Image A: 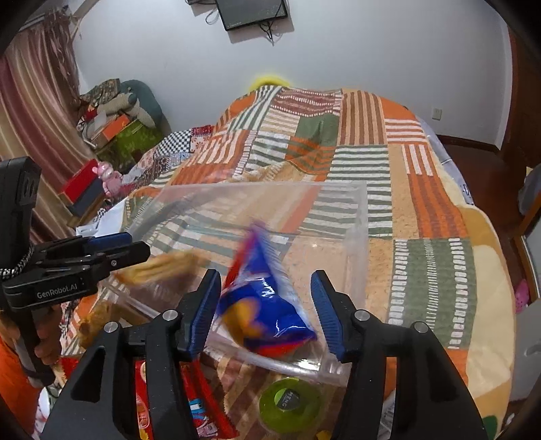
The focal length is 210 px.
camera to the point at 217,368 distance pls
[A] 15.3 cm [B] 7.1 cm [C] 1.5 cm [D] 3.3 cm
[A]

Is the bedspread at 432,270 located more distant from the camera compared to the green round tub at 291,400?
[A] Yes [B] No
[A]

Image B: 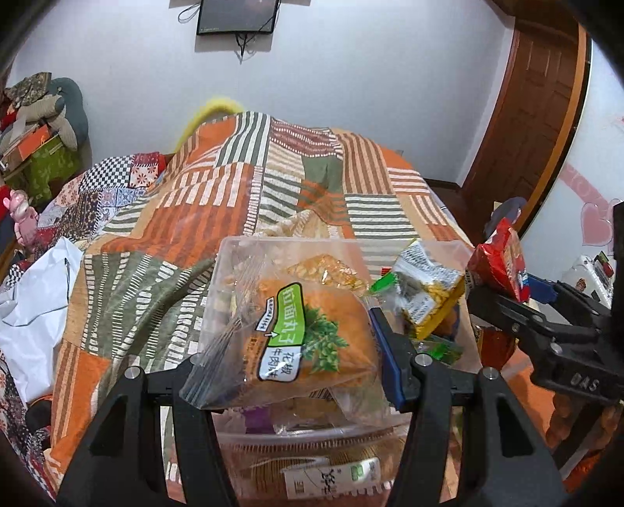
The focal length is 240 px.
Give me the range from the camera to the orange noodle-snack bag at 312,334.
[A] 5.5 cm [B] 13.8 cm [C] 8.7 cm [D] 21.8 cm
[C]

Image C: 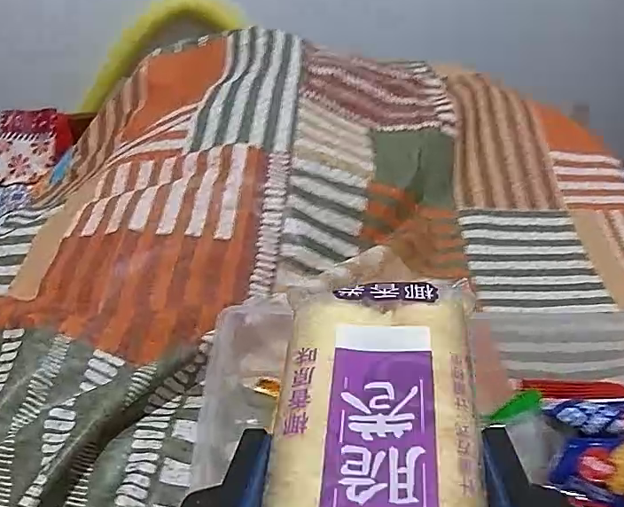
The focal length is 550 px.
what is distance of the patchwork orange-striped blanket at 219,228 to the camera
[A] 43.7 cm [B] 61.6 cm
[A]

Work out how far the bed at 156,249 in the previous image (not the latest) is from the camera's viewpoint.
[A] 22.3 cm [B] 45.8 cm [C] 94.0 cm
[A]

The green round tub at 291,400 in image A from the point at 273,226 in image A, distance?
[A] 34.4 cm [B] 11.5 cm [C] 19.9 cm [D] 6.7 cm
[C]

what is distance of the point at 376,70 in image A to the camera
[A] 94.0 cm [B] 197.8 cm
[A]

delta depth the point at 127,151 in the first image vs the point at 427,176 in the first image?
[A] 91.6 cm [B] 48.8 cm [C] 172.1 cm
[A]

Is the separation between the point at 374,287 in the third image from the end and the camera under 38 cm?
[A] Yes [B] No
[A]

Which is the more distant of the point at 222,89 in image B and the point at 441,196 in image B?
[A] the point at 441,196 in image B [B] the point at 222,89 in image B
[A]

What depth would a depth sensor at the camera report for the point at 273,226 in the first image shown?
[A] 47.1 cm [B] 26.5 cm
[B]

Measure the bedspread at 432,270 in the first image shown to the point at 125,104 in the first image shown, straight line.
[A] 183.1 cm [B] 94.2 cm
[A]

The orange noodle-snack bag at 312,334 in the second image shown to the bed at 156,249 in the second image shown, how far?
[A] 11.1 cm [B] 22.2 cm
[B]

